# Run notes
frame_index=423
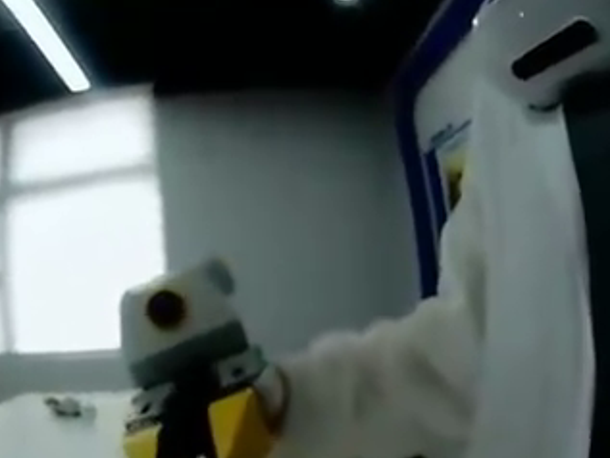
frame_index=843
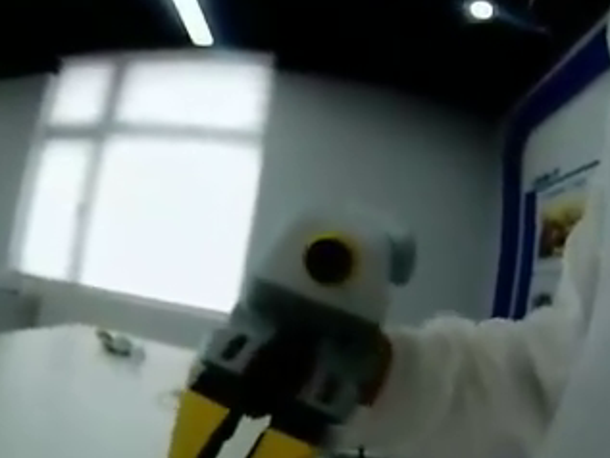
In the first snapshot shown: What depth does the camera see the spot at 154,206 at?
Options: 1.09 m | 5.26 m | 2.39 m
2.39 m
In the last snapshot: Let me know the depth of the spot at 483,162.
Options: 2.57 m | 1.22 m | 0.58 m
2.57 m
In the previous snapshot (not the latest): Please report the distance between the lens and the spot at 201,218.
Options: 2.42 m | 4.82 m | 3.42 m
2.42 m
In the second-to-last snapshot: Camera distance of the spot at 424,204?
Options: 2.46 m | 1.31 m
2.46 m
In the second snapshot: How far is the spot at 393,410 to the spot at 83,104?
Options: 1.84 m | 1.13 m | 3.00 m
3.00 m
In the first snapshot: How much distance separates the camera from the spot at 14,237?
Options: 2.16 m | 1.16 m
2.16 m
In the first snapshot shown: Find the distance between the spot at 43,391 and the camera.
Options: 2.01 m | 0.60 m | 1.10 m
2.01 m
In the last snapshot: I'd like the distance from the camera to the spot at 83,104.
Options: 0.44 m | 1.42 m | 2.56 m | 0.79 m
2.56 m
